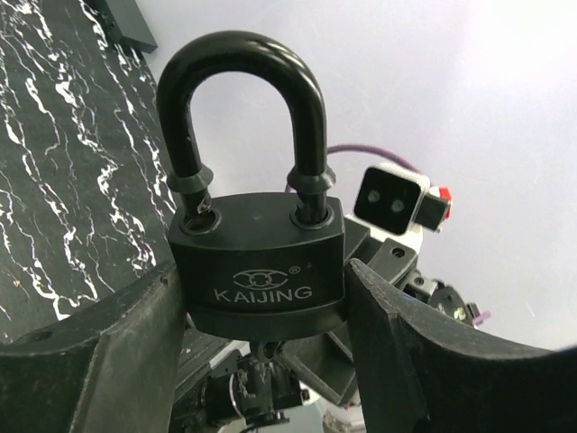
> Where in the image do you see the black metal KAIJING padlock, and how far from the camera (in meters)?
<259, 262>, 0.11 metres
